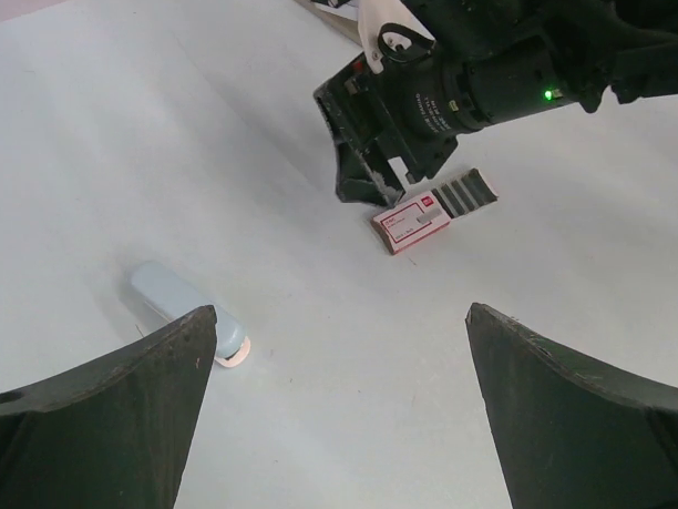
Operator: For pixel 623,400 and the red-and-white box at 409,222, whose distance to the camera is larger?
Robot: the red-and-white box at 409,222
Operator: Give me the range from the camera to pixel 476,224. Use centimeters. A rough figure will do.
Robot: 42 cm
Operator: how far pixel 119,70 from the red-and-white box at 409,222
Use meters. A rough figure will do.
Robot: 0.33 m
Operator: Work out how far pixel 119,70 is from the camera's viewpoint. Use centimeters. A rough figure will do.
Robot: 44 cm
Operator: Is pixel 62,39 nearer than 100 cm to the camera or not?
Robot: yes
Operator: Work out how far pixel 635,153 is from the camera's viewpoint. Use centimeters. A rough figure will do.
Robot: 48 cm
